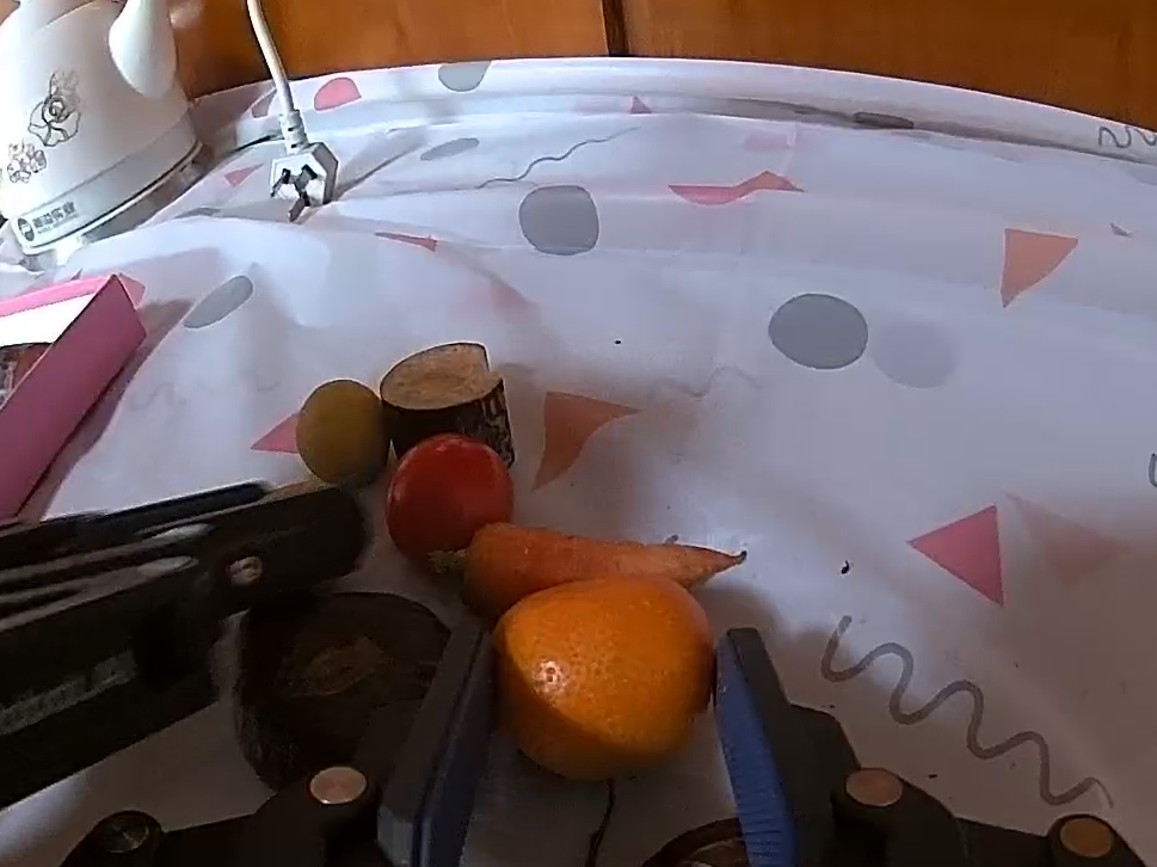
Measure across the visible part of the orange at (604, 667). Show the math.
Physical span ≈ 3.3 cm
Endpoints: (597, 579), (614, 775)
Span in the image = √((614 − 597)² + (775 − 579)²) = 197 px
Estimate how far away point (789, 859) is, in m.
0.070
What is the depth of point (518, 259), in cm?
25.0
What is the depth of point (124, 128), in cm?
33.9
